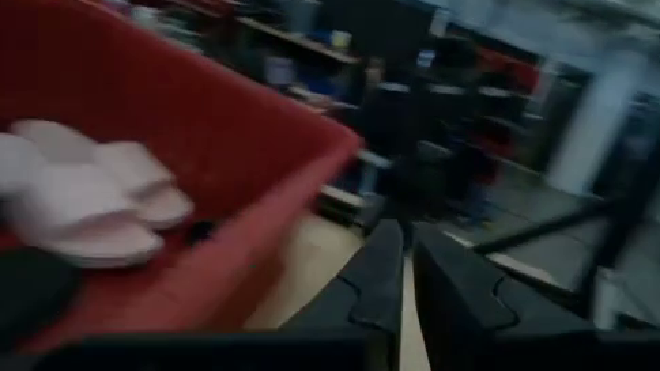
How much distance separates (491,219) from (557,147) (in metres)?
2.237

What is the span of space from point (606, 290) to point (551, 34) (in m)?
5.487

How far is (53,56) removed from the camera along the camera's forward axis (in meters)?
0.605

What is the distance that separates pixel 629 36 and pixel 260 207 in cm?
658.5

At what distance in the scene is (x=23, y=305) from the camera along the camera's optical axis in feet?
1.184

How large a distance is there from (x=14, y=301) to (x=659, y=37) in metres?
6.891

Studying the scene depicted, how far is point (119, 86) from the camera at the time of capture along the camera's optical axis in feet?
2.059

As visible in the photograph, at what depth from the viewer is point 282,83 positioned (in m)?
2.318

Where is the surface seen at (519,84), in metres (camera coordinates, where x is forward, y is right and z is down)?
(4.238, 1.898, -1.010)

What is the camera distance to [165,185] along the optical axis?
23.65 inches

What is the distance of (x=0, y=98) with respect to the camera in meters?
0.573

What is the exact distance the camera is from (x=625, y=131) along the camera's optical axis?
5.539 metres

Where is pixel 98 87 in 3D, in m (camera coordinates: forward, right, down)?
(0.633, -0.320, -0.137)

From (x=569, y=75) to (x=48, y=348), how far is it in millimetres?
6260

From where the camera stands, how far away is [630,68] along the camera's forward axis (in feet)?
17.468

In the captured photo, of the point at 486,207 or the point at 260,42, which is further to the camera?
the point at 260,42

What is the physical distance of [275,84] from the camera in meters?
2.269

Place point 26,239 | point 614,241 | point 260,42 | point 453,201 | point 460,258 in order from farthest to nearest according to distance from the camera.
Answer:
point 260,42 → point 453,201 → point 614,241 → point 26,239 → point 460,258

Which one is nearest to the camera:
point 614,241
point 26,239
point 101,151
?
point 26,239

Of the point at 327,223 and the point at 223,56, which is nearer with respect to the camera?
the point at 327,223

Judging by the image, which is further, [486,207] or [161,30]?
[486,207]

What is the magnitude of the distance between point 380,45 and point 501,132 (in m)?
1.819

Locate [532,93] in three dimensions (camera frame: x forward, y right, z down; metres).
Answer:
(4.263, 2.051, -0.936)
